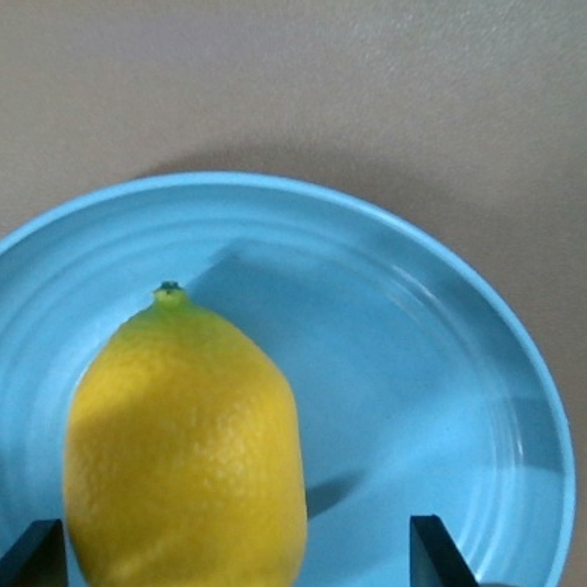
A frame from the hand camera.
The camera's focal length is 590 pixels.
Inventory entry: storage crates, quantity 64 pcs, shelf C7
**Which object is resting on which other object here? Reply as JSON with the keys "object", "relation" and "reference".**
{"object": "lemon", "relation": "on", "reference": "blue plate"}

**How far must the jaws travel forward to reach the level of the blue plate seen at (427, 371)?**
roughly 1.2 cm

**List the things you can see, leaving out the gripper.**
lemon, blue plate, beige surface

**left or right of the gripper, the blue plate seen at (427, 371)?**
right

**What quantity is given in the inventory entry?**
64 pcs

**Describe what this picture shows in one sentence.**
A yellow lemon with a greenish stem end sits on a round blue plate on a beige surface, with the dark tips of a gripper at the bottom edge.

